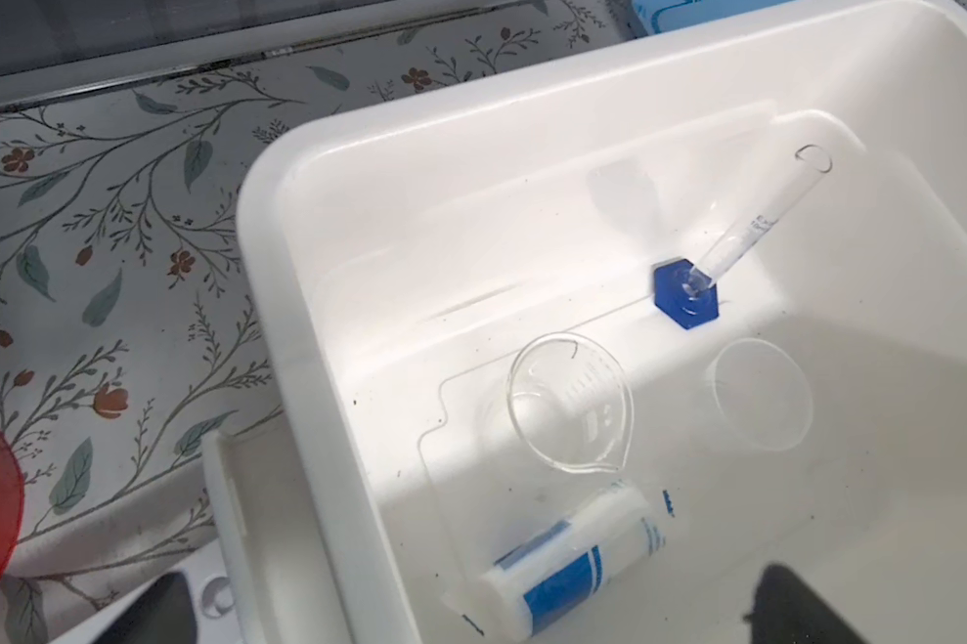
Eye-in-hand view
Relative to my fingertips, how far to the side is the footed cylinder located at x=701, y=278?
right: 138 millimeters
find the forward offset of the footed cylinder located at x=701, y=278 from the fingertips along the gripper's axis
269 millimeters
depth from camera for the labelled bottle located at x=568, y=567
292 millimeters
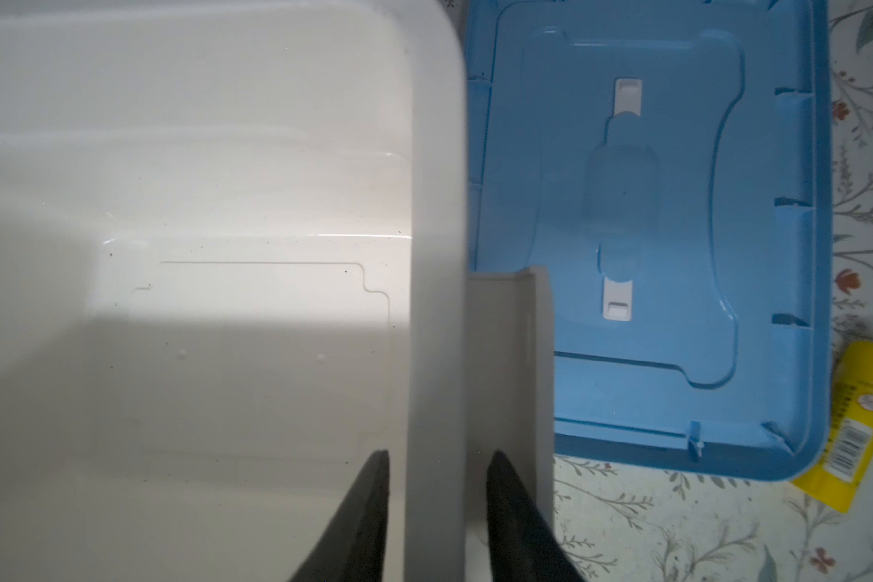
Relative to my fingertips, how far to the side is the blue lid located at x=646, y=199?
right: 151 millimeters
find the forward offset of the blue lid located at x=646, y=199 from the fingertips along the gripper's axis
169 millimeters
